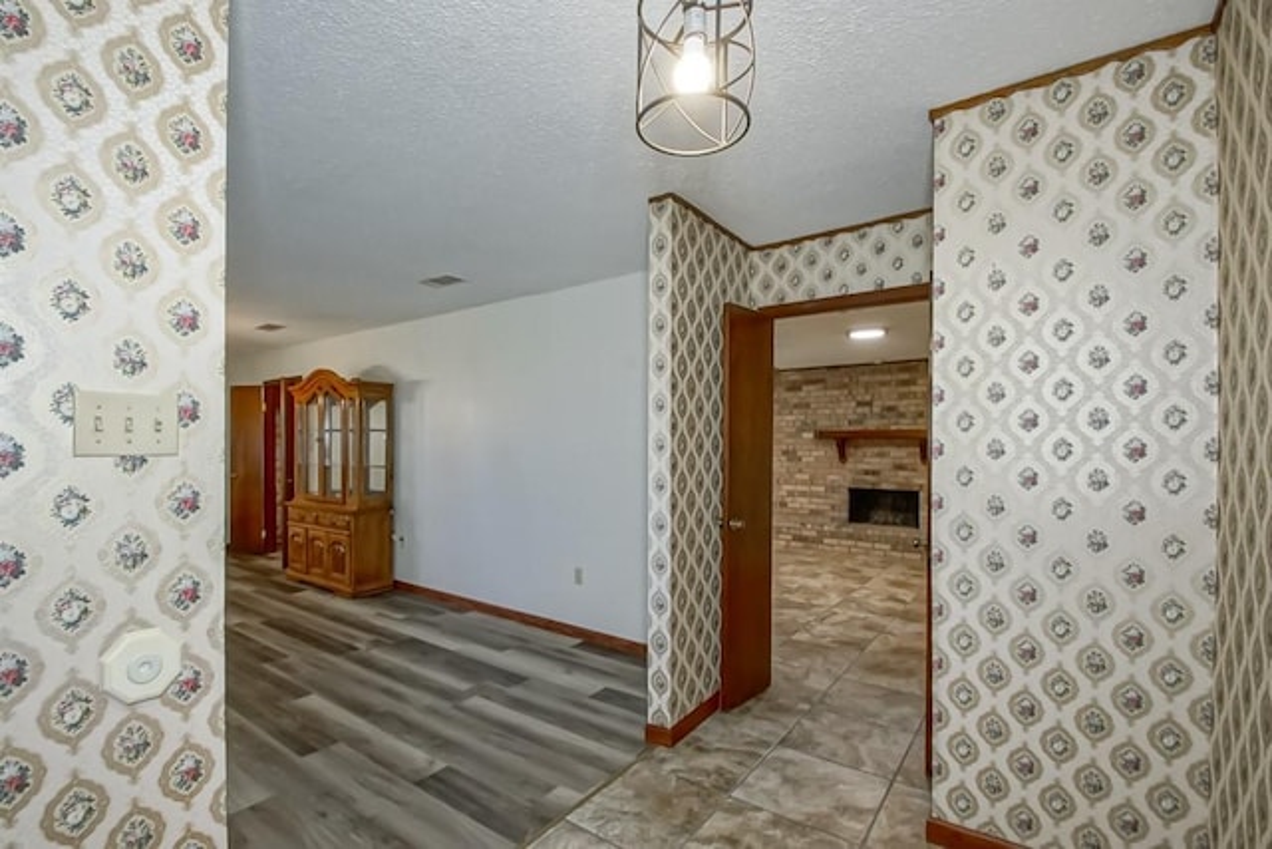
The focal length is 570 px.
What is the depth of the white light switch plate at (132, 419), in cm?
99.3
